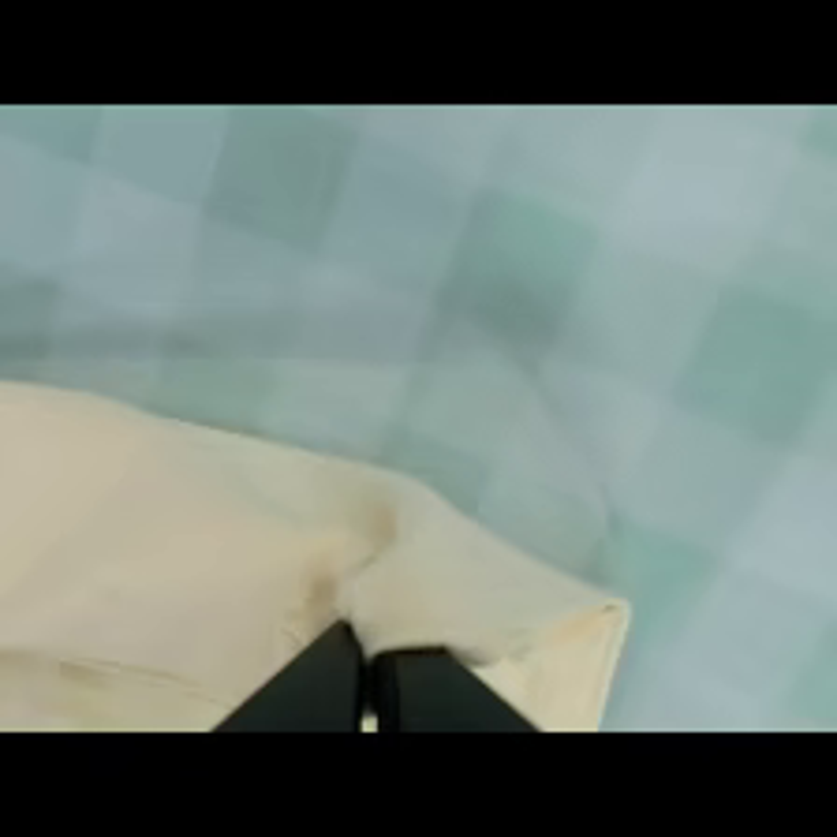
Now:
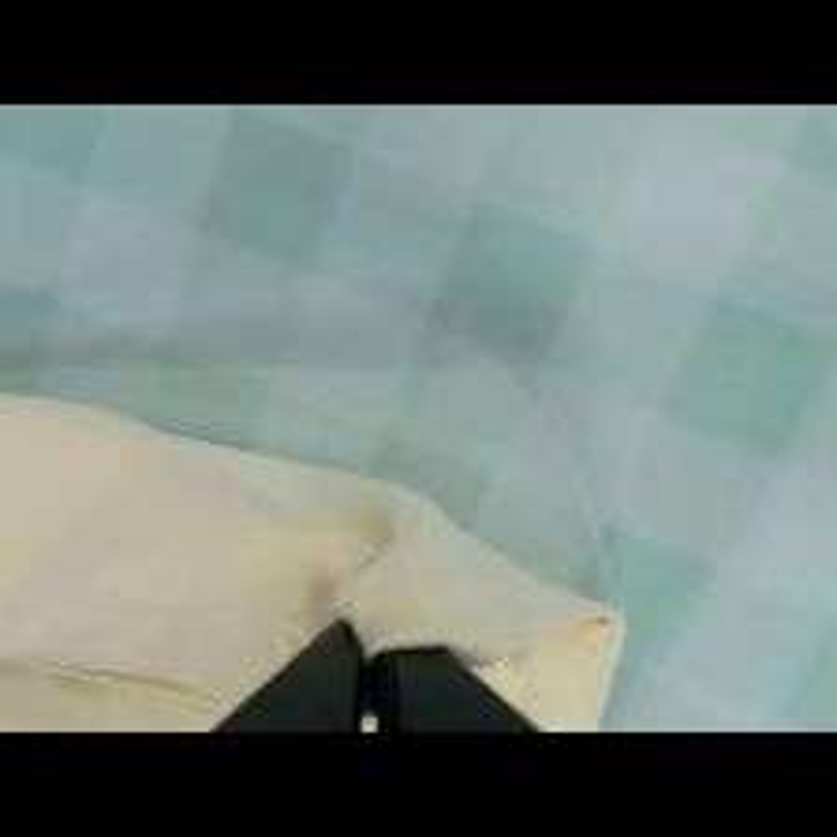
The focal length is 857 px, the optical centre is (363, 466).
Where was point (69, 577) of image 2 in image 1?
[72, 566]
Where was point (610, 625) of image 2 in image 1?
[616, 615]
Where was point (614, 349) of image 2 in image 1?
[618, 337]
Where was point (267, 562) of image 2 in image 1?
[270, 551]
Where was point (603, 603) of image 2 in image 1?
[609, 592]
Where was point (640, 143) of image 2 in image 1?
[646, 130]
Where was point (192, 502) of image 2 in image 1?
[195, 491]
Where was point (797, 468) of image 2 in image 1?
[801, 457]
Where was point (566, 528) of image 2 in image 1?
[569, 517]
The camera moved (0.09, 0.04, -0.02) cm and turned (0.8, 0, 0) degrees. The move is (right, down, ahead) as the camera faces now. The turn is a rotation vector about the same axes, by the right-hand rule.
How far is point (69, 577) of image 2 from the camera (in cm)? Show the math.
In image 1: (72, 566)
Lens distortion: small
Without the rotation = (72, 566) rotated by (-0.8, 0, 0) degrees = (71, 578)
Disparity in x = 71 - 69 = 2 px, too small to triangulate
Depth by eye ≈ 27.7 cm
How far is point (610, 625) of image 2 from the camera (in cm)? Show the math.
In image 1: (616, 615)
Lens distortion: small
Without the rotation = (616, 615) rotated by (-0.8, 0, 0) degrees = (617, 627)
Disparity in x = 617 - 610 = 7 px, too small to triangulate
Depth by eye ≈ 28.8 cm
